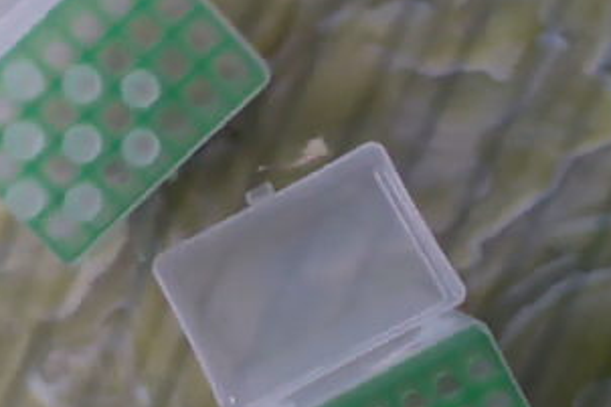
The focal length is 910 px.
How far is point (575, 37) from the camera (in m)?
0.526
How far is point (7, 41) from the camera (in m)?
0.396
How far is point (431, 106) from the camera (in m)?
0.528
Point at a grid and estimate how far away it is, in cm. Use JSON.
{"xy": [132, 73], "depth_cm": 38.0}
